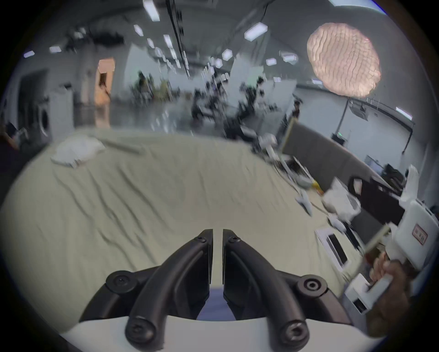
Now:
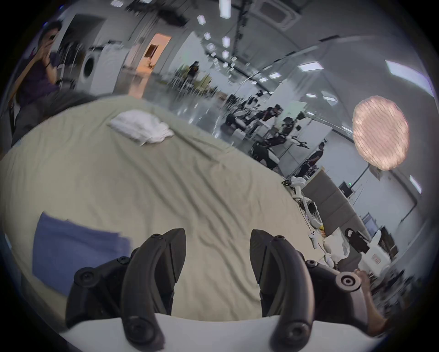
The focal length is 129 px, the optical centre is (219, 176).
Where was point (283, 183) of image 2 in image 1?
[252, 150]
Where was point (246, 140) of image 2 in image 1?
[217, 126]
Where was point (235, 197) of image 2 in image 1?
[161, 183]
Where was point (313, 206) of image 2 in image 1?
[295, 163]
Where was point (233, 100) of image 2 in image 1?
[196, 93]
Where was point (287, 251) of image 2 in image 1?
on the gripper
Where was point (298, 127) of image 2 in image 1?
[261, 92]
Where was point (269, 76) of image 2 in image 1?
[223, 57]
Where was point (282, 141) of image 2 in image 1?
[251, 112]
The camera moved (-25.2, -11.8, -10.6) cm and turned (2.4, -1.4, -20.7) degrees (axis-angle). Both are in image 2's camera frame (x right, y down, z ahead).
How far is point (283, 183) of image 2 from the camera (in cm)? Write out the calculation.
Same point in image 1: (252, 150)
Lens distortion: too large to triangulate
Estimated depth ≈ 106.9 cm
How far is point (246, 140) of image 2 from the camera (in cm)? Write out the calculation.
Same point in image 1: (217, 126)
Lens distortion: small
With the camera's turn undone = (217, 126) rotated by (-2.4, 1.4, 20.7) degrees = (237, 135)
Parallax in x = 237 − 246 = -9 px, too small to triangulate
Estimated depth ≈ 369.5 cm
